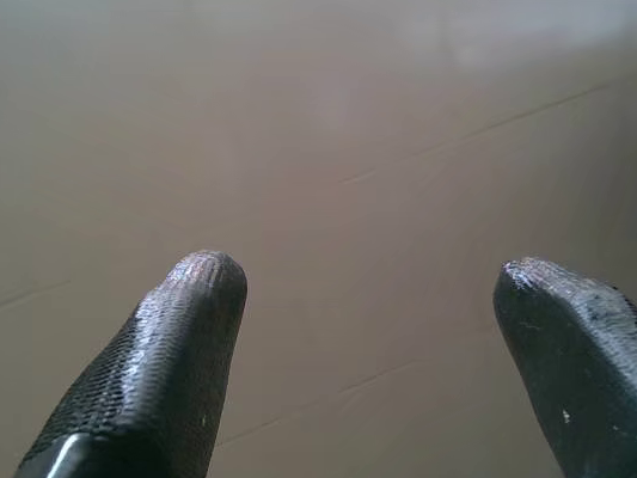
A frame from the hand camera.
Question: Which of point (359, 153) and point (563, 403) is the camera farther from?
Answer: point (359, 153)

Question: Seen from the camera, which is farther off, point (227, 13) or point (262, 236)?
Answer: point (262, 236)

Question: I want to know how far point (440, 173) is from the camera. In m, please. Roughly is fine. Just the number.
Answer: 0.46

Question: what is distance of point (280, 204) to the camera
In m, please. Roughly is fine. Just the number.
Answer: 0.43

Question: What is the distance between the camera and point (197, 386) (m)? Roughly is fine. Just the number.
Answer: 0.07

